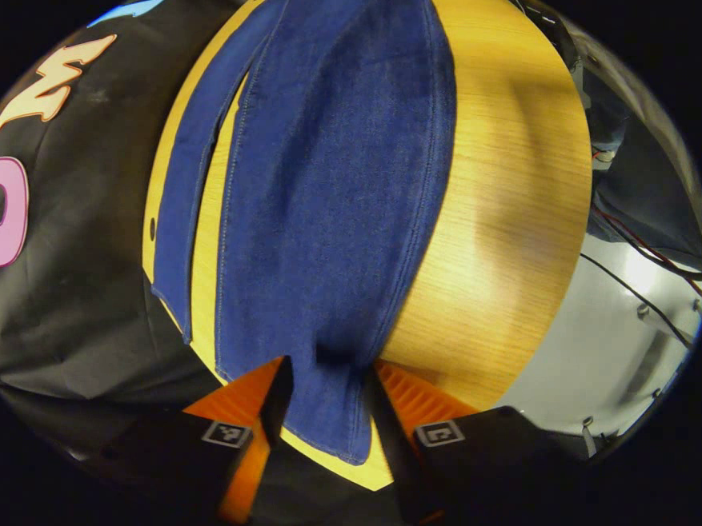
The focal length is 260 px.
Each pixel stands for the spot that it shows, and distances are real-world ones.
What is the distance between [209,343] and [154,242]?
1.051 ft

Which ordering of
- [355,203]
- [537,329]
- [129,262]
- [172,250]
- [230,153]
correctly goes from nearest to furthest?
[537,329], [355,203], [230,153], [172,250], [129,262]

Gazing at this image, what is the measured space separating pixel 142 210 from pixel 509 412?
0.764m

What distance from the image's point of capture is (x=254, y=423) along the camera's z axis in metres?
0.074

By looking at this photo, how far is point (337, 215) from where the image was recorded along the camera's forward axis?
0.468ft

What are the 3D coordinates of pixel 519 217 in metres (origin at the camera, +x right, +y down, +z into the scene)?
(0.074, -0.022, 0.093)

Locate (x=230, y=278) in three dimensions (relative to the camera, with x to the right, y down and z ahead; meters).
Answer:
(-0.107, 0.016, 0.211)

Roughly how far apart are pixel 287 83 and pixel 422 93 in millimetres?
121

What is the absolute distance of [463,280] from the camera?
0.111m

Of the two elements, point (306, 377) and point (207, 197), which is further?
point (207, 197)

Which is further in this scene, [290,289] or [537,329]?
[290,289]

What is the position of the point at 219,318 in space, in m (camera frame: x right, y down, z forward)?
(-0.133, 0.066, 0.231)

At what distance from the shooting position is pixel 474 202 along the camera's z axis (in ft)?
0.342

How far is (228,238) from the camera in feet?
0.685

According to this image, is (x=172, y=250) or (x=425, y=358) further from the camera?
(x=172, y=250)

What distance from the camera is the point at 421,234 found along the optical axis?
0.387ft

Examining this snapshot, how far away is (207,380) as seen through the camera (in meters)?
0.564

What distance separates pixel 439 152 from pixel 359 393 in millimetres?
159

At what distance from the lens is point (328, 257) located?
148 millimetres

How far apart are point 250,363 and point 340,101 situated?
0.251m

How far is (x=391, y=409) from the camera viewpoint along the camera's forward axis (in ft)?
0.300

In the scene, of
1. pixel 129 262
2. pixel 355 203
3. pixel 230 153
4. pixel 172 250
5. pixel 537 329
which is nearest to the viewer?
pixel 537 329
